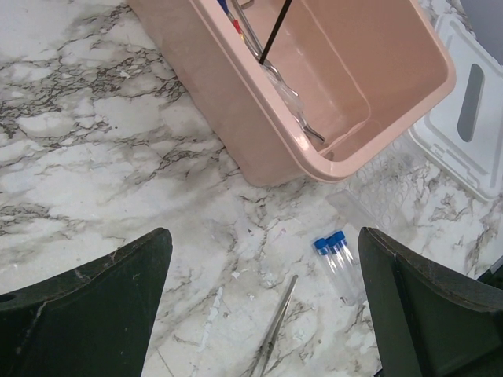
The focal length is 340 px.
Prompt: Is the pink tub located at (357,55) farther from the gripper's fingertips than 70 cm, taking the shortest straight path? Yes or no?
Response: No.

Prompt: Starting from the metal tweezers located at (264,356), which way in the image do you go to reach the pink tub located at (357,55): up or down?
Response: Up.

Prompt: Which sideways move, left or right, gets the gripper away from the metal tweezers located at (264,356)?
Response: Right.

